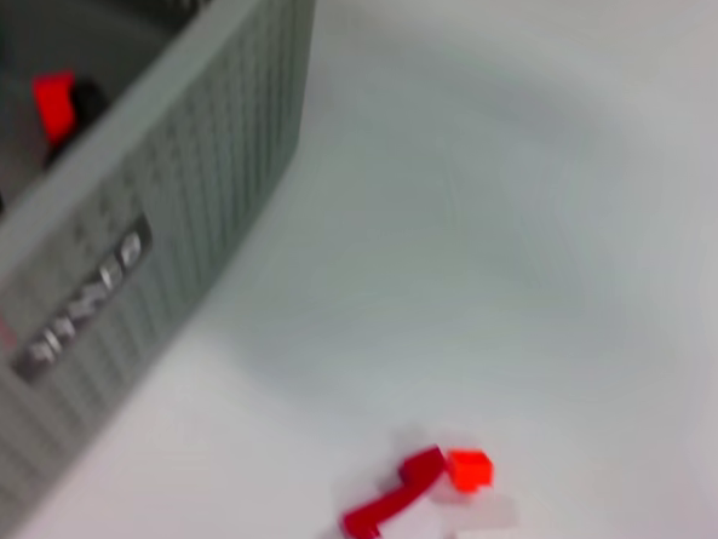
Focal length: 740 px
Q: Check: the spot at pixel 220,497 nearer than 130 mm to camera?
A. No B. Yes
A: A. No
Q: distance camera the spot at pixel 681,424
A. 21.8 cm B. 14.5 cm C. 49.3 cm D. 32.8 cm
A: D. 32.8 cm
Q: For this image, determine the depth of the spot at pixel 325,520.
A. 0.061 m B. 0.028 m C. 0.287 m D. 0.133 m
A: C. 0.287 m
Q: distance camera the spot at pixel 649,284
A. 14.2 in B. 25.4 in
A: A. 14.2 in
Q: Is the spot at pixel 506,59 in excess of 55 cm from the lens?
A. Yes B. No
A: B. No
